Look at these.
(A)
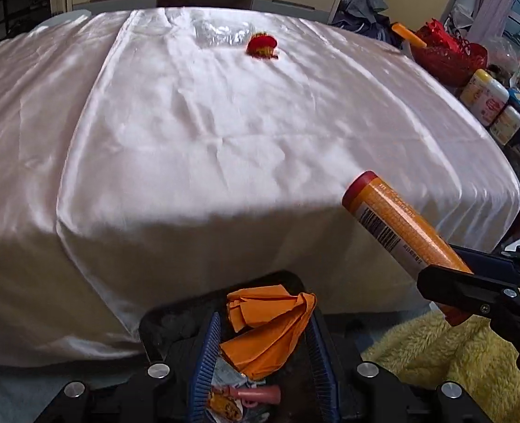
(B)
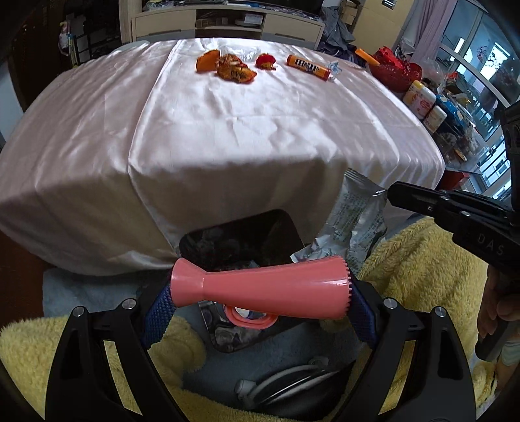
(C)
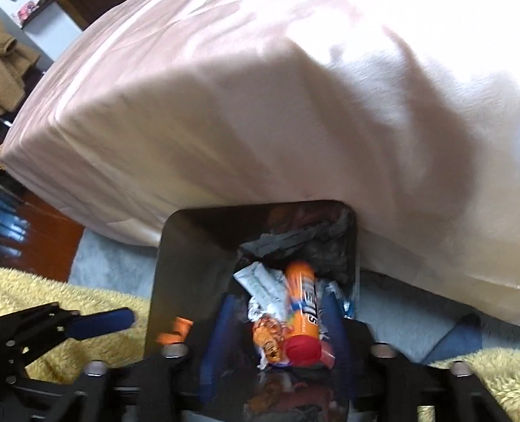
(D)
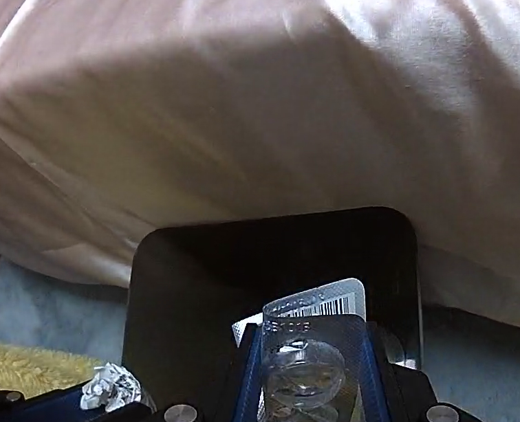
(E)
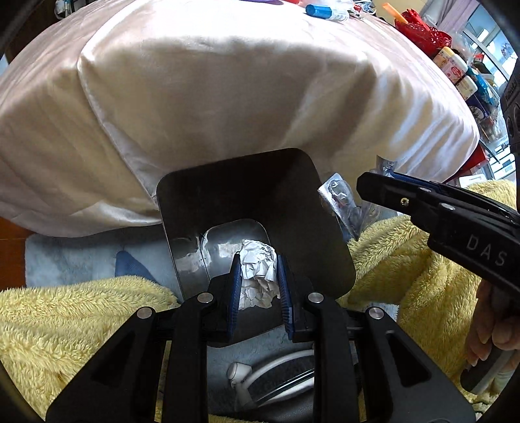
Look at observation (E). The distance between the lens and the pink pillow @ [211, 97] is 12.3 cm.
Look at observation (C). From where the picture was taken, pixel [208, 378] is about 6.6 cm away.
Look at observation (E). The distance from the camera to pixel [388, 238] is 26.7 cm.
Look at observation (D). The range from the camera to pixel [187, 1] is 13.8 cm.
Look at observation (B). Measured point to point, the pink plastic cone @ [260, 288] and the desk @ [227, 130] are 17.5 cm apart.
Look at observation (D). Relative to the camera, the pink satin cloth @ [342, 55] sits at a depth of 11.4 cm.
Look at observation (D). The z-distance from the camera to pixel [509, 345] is 36.1 cm.
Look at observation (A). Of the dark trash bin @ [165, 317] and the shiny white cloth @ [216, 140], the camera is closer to the shiny white cloth.
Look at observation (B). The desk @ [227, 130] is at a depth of 20.8 cm.
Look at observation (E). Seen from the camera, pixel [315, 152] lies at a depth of 23.0 cm.
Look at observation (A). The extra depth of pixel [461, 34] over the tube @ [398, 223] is 120.6 cm.
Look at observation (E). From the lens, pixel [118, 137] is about 12.8 cm away.
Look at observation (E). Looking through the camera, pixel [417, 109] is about 14.3 cm away.
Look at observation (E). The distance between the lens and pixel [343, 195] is 15.2 cm.
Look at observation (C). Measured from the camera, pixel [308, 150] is 12.9 cm away.
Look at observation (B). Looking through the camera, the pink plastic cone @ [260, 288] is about 9.2 cm away.
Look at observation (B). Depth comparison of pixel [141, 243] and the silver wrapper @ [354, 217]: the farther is pixel [141, 243].
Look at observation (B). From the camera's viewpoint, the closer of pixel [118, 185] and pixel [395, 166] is pixel [118, 185].
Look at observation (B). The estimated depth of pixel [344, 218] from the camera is 16.7 cm.
